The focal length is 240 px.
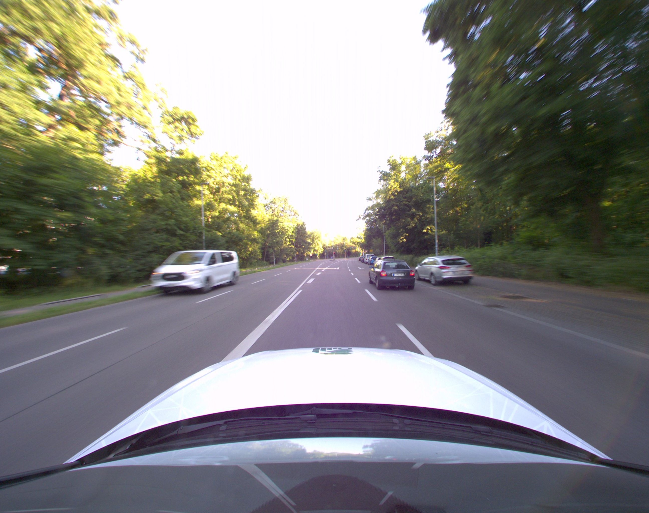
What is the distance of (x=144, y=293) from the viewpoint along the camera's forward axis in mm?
10296

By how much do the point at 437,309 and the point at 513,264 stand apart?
955 cm

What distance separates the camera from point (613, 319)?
5306mm

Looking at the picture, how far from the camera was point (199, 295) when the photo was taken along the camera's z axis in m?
9.75

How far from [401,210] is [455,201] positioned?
25.3m

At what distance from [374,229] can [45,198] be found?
66.5 m

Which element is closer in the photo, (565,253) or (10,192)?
(10,192)

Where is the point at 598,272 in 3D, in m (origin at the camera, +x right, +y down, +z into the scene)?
(9.98, 0.65, 9.01)

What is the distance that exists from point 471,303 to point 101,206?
1694cm

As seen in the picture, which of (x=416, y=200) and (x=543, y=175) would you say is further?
(x=416, y=200)

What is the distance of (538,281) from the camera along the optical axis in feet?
36.7

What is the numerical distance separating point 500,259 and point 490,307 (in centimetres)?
1046

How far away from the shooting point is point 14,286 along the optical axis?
1258cm

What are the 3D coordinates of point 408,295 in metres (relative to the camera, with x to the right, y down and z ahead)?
(3.03, 1.54, 9.33)

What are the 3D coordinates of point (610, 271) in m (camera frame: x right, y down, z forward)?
(9.84, 0.57, 8.48)

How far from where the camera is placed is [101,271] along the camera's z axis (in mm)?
12309

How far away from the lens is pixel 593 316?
562cm

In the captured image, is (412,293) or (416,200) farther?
(416,200)

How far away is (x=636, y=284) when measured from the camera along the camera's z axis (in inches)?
307

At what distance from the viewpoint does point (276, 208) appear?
69.1 meters

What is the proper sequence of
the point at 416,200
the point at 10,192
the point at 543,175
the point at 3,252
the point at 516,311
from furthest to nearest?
the point at 416,200 → the point at 3,252 → the point at 10,192 → the point at 543,175 → the point at 516,311

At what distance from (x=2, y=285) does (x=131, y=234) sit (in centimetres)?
608

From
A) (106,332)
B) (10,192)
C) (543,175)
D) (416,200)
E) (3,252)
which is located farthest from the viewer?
(416,200)
